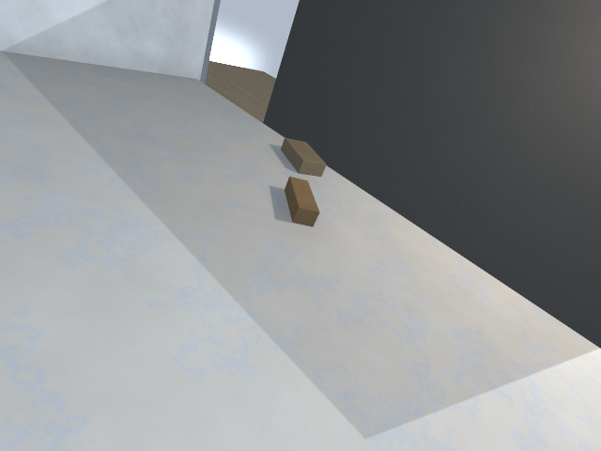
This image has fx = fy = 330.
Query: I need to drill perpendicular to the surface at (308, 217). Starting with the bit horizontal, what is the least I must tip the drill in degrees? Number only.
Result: 0
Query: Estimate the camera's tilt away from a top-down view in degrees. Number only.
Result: 59
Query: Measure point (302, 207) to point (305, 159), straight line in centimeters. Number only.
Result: 17.2
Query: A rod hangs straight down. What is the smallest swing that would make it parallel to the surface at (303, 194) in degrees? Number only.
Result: 90
